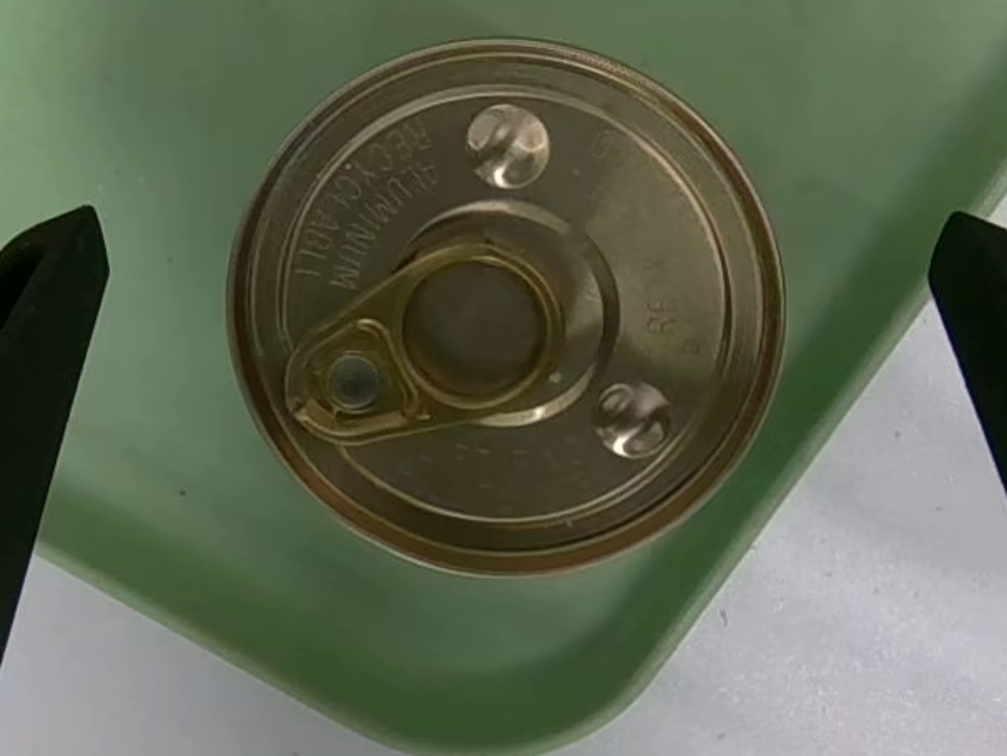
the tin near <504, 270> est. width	2.7 in
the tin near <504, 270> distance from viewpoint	5.0 in
